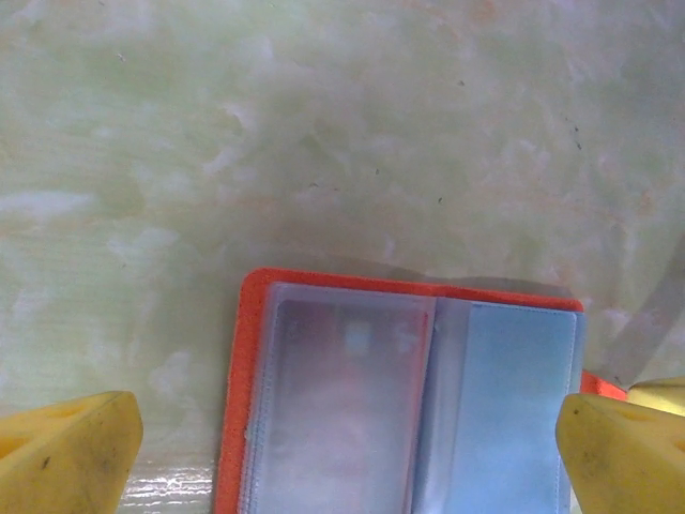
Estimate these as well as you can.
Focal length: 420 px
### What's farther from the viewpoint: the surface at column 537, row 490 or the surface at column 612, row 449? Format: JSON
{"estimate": "surface at column 537, row 490"}

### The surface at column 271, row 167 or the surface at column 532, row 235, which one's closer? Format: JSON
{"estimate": "surface at column 271, row 167"}

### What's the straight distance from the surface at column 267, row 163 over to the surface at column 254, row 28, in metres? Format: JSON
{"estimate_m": 0.044}

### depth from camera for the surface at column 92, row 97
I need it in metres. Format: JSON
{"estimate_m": 0.121}

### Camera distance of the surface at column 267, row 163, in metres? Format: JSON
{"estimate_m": 0.139}

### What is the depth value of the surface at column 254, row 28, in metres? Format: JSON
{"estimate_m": 0.137}

